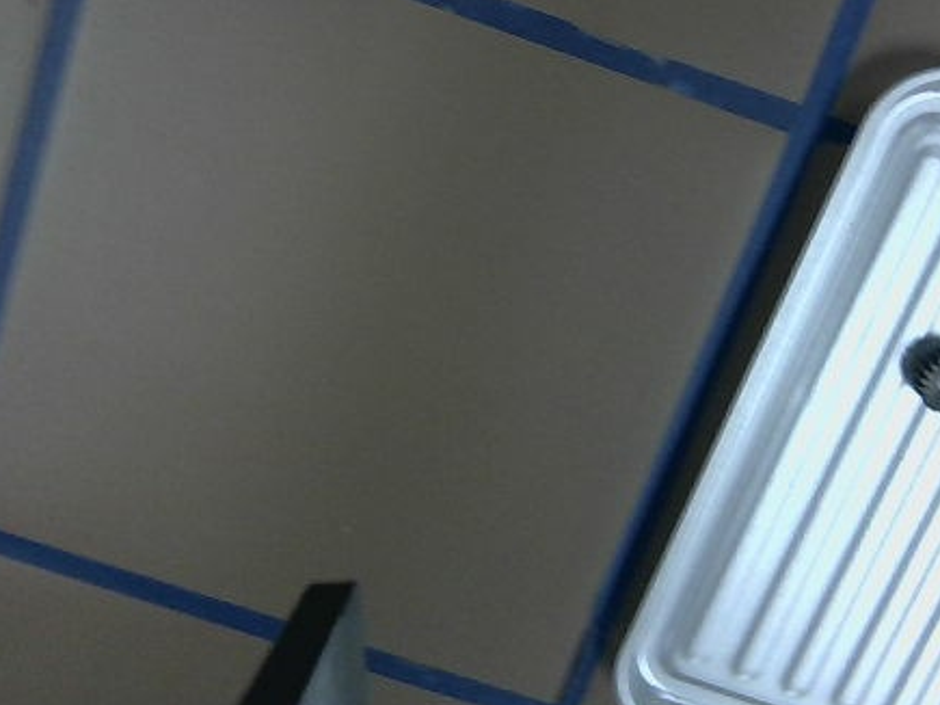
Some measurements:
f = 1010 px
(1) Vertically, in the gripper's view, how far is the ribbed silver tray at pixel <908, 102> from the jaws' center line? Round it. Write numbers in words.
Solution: Eight centimetres up.
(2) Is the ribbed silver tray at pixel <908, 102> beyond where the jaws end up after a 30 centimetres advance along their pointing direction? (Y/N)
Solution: N.
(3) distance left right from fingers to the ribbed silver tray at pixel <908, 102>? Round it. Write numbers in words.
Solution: Nine centimetres right.
